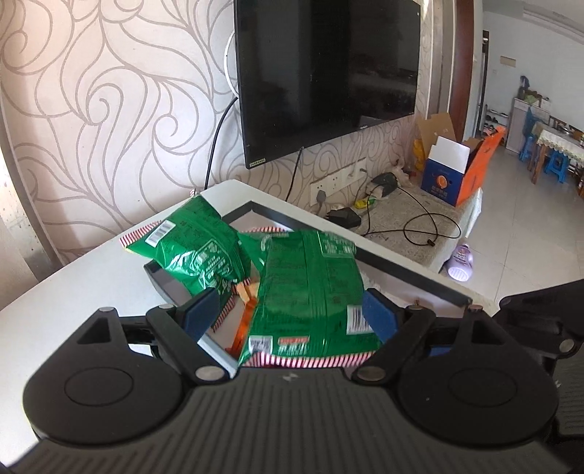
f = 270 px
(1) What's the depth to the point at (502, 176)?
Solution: 275.8 centimeters
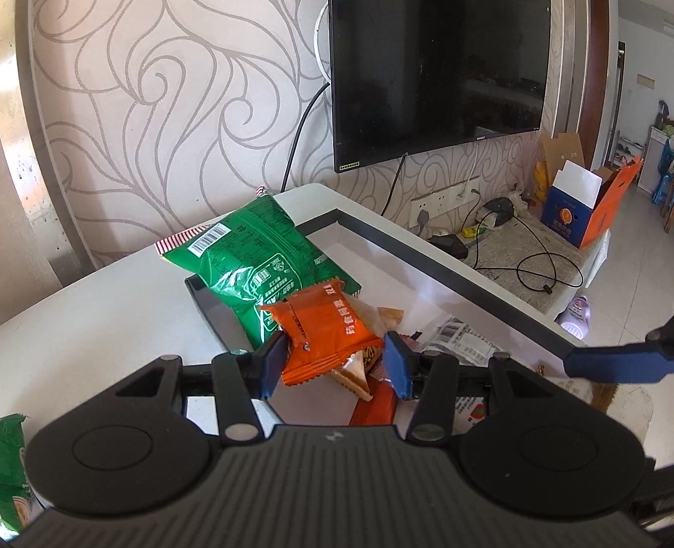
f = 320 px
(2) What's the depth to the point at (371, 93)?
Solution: 47.9 centimeters
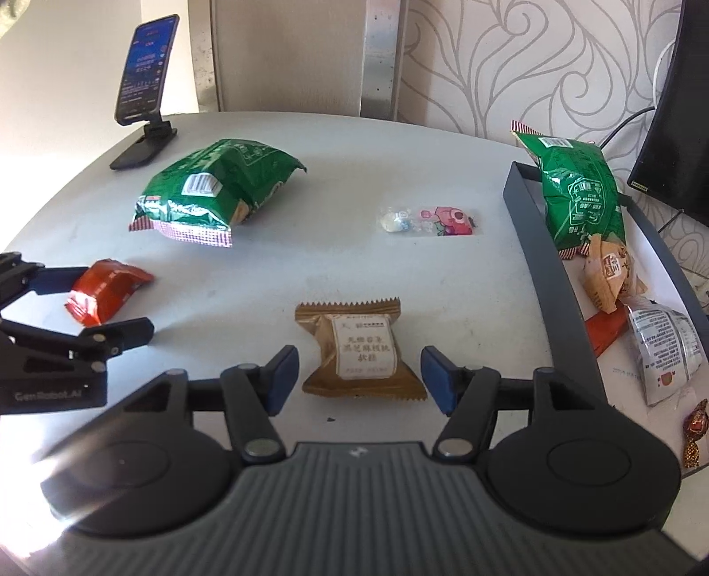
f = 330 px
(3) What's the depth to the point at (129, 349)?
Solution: 15.4 centimeters
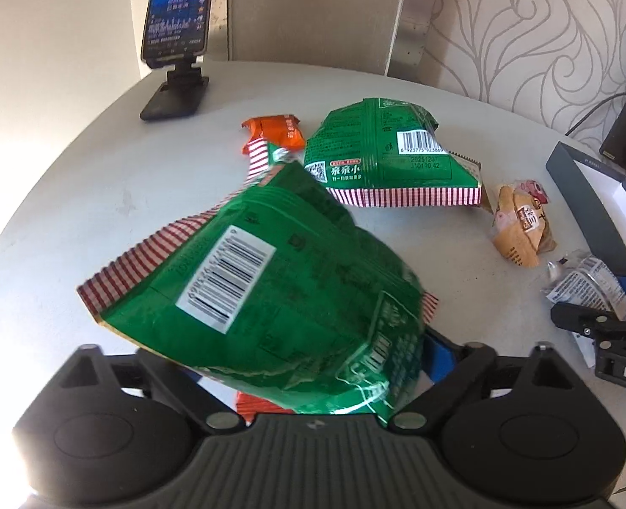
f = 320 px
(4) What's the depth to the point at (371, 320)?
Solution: 10.4 centimeters
